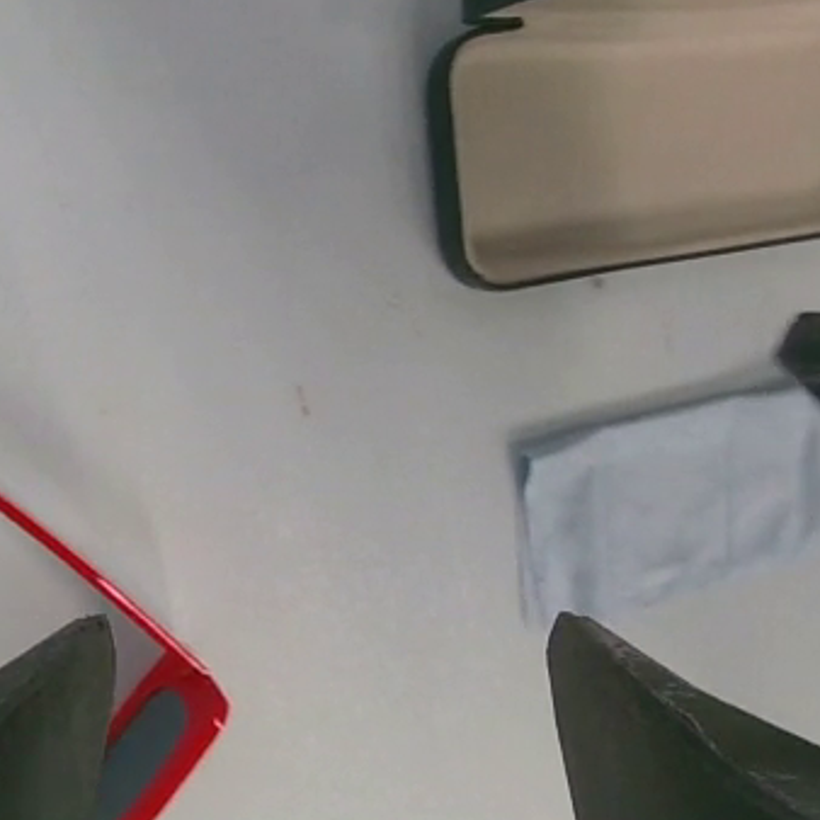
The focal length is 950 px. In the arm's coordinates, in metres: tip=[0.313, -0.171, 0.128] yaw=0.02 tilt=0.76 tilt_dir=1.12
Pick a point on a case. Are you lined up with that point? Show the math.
Case: at (656, 95)
Where the gripper would land if it went straight down: (161, 489)
Gap right in the image: about 0.159 m
Gap up in the image: about 0.110 m
Image right, in the arm's axes = (cos(yaw), sin(yaw)) = (cos(0.02), sin(0.02)) = (1.000, 0.020)
Image up, in the arm's axes = (-sin(yaw), cos(yaw)) = (-0.020, 1.000)
Move = gap right * image right + gap up * image up = 0.159 * (1.000, 0.020) + 0.110 * (-0.020, 1.000) = (0.157, 0.113) m
Target = tip + move = (0.313, -0.171) + (0.157, 0.113) = (0.470, -0.058) m
Distance to move = sqrt(0.157^2 + 0.113^2) = 0.193 m
Lined up (within 0.02 m)? 0.193 >= 0.02, so no
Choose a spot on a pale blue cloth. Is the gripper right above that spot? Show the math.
Pale blue cloth: at (651, 508)
Where the gripper would land if it went straight down: (161, 489)
Gap right in the image: about 0.170 m
Gap up in the image: about -0.022 m
Image right, in the arm's axes = (cos(yaw), sin(yaw)) = (cos(0.02), sin(0.02)) = (1.000, 0.020)
Image up, in the arm's axes = (-sin(yaw), cos(yaw)) = (-0.020, 1.000)
Move = gap right * image right + gap up * image up = 0.170 * (1.000, 0.020) + (-0.022) * (-0.020, 1.000) = (0.170, -0.019) m
Target = tip + move = (0.313, -0.171) + (0.170, -0.019) = (0.483, -0.190) m
Distance to move = sqrt(0.170^2 + (-0.019)^2) = 0.171 m
Lined up (within 0.02 m)? 0.171 >= 0.02, so no
